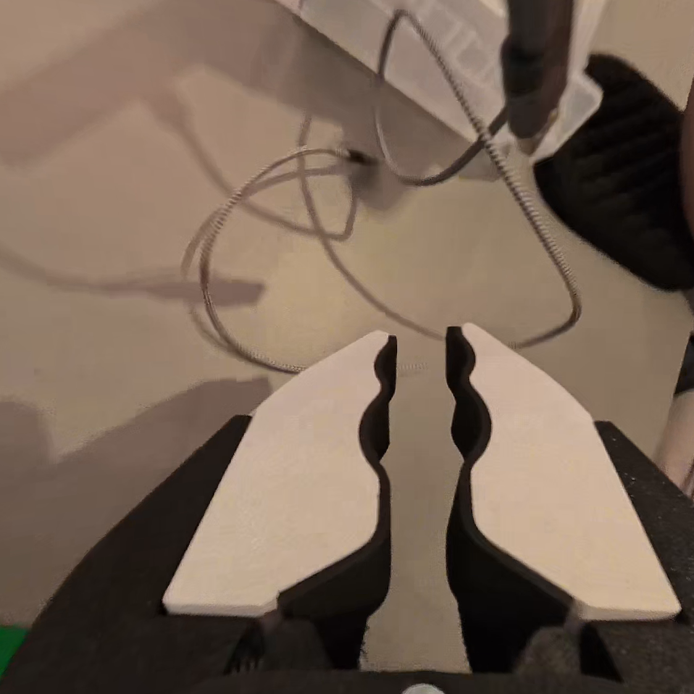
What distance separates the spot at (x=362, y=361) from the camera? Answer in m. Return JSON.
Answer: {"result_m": 0.112}
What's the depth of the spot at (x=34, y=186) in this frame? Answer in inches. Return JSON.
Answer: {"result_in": 9.9}
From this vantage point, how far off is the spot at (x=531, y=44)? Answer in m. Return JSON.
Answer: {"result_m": 0.078}
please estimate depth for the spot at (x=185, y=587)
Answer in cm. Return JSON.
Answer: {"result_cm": 6.8}
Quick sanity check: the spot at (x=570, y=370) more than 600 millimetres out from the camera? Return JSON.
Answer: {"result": false}
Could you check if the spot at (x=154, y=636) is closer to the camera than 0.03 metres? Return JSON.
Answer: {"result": false}
